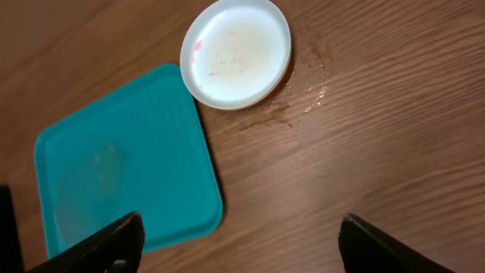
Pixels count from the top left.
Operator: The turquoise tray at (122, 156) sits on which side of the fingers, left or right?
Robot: left
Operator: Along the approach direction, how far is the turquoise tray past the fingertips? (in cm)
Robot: 33.8 cm
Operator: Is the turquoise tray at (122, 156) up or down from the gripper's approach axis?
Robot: down
